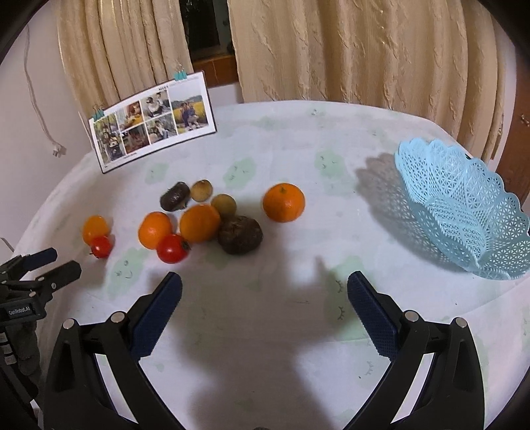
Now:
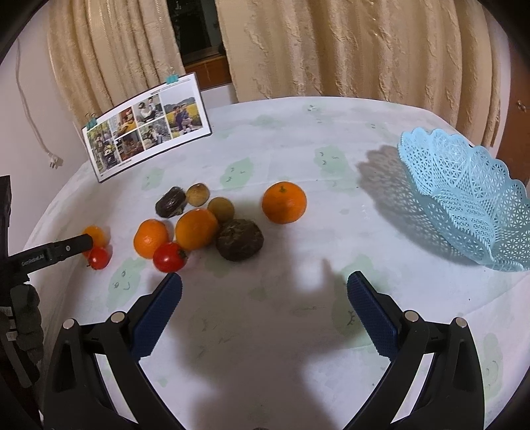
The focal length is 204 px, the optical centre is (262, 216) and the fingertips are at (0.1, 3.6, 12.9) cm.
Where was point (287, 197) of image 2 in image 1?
[287, 197]
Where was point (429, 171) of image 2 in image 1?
[424, 180]
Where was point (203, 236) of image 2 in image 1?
[206, 230]
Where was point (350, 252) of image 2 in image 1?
[344, 252]
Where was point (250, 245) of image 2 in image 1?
[249, 241]
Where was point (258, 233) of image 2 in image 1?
[258, 229]
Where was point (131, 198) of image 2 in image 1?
[135, 191]
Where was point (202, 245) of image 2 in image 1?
[204, 239]
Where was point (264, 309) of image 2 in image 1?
[260, 301]
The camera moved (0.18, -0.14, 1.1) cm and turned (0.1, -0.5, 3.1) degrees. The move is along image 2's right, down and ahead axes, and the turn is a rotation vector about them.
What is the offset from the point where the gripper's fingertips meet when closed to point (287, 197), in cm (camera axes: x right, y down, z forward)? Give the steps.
In image 1: (287, 197)
Lens distortion: small
Corrected for the turn = (287, 197) rotated by (-0.1, 0.5, -3.1) degrees = (288, 196)
Shift in x = 288 − 287 = 1 px, too small to triangulate
Depth ≈ 16.8 cm
Right of the camera = (x − centre x) × depth / focal length = (287 − 262) × 16.8 / 204 = 2.1 cm
Down from the camera = (y − centre y) × depth / focal length = (197 − 216) × 16.8 / 204 = -1.6 cm
From the fingertips = (right, down, depth) − fingertips = (2.1, -1.6, 16.8) − (0.1, 3.6, 12.9) = (2.0, -5.2, 3.9) cm
If I closed now, would that point be between the fingertips? no
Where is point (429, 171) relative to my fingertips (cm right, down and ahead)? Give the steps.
In image 1: (424, 180)
Lens distortion: too large to triangulate
Depth ≈ 18.4 cm
Right of the camera ≈ 20.5 cm
Down from the camera ≈ -5.6 cm
From the fingertips = (right, down, depth) − fingertips = (20.5, -5.6, 18.4) − (0.1, 3.6, 12.9) = (20.4, -9.2, 5.5) cm
If I closed now, would that point be between the fingertips? no
